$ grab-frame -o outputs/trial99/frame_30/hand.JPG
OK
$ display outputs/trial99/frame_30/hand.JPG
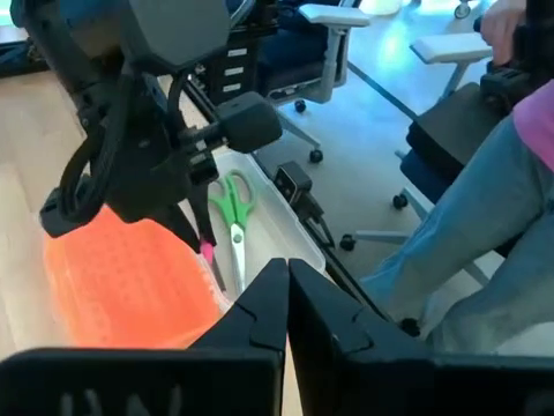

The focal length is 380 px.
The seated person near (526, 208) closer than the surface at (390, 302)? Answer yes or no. Yes.
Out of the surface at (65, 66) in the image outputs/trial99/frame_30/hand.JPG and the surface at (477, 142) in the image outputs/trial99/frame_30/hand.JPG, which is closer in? The surface at (65, 66) in the image outputs/trial99/frame_30/hand.JPG.
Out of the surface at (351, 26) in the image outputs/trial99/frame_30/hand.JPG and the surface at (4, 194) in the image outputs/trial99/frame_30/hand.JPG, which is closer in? The surface at (4, 194) in the image outputs/trial99/frame_30/hand.JPG.
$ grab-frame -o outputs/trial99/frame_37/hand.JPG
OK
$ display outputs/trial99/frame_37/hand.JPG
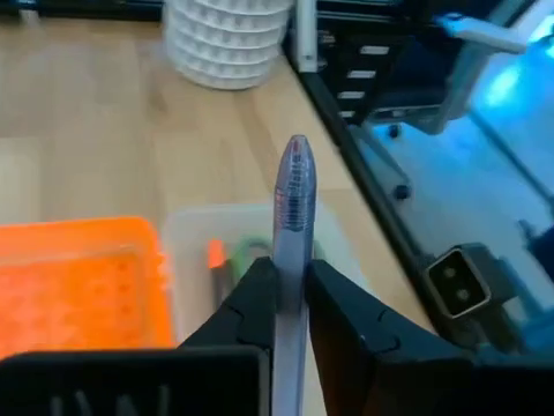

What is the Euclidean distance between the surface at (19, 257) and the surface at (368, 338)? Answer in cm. Approx. 26.5 centimeters.
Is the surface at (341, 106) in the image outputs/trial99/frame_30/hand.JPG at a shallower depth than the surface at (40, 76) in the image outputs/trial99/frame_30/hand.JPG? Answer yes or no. No.
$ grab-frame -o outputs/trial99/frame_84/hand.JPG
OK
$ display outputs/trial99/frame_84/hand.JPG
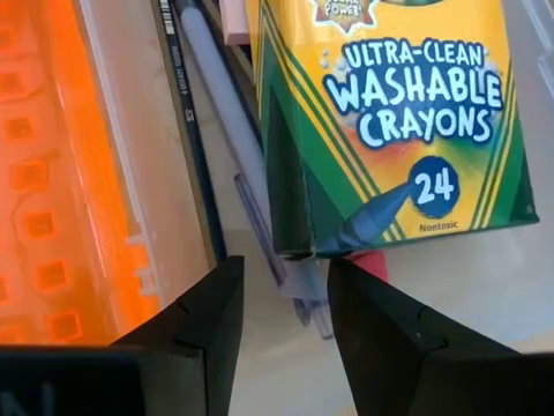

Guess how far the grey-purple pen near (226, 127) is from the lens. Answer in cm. Approx. 12.4 centimeters.
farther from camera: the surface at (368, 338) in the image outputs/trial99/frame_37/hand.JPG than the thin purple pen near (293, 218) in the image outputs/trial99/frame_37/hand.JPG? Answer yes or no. No.
